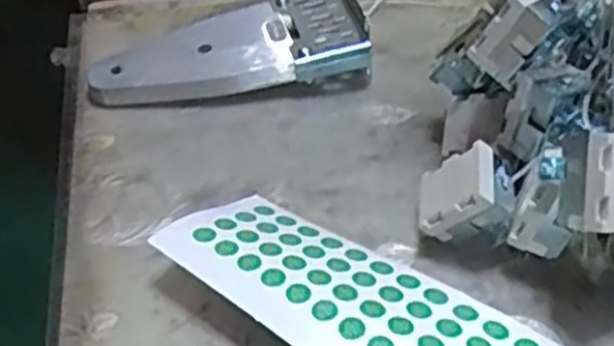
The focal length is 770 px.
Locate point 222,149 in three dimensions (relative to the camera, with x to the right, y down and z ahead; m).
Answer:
(-0.044, -0.012, 0.400)

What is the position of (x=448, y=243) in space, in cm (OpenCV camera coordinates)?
(6.3, 3.1, 34.3)

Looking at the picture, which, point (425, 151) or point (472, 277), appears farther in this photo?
point (425, 151)

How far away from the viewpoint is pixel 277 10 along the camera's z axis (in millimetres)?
466

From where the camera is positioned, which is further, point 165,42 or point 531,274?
point 165,42

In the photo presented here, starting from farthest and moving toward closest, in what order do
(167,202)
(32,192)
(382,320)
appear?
(32,192) → (167,202) → (382,320)

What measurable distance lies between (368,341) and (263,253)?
2.37 inches

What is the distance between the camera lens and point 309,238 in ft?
1.10

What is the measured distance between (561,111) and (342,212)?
10.8 cm

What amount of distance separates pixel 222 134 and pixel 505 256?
0.16 metres

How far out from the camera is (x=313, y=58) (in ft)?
1.41

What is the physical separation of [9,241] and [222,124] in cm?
115.4

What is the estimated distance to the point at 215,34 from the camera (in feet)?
1.48

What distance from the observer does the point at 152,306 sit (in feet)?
1.06

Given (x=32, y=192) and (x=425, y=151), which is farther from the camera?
(x=32, y=192)

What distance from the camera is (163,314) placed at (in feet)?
1.06

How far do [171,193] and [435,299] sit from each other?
142 millimetres

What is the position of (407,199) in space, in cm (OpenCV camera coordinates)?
(4.8, 1.3, 36.6)

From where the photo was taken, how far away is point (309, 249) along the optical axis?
326 millimetres

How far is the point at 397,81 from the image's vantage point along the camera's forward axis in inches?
17.57

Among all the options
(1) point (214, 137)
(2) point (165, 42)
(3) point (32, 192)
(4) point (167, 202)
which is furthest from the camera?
(3) point (32, 192)

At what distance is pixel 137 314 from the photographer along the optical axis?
12.69 inches

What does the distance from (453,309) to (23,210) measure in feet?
4.16
